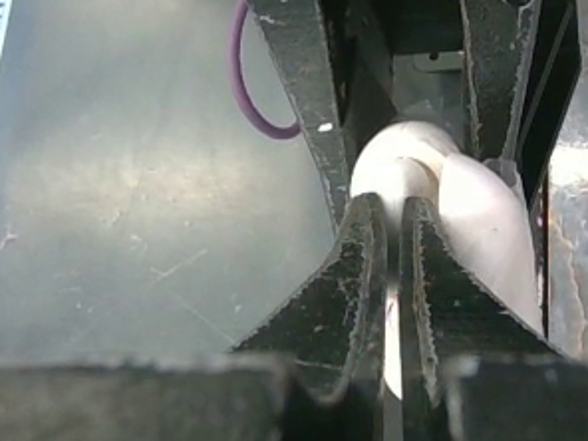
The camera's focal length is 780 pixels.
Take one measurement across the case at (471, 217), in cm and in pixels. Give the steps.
Actual size ≈ 4.1 cm
Edges: (369, 141), (535, 265)
Size in pixels = √((535 - 369)² + (265 - 141)²) = 207 px
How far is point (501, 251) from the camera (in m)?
0.140
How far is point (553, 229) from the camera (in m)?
0.433
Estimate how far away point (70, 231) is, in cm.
57.0
